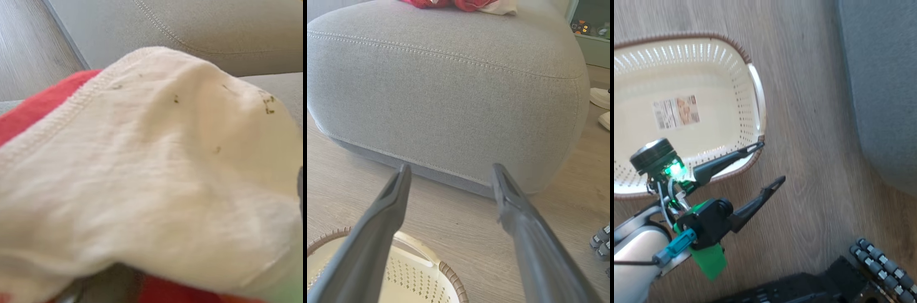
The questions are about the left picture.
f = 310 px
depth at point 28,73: 35.4 inches
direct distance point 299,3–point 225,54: 13.7 inches
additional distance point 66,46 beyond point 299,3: 12.6 inches
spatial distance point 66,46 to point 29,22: 6.0 inches
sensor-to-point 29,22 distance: 41.4 inches
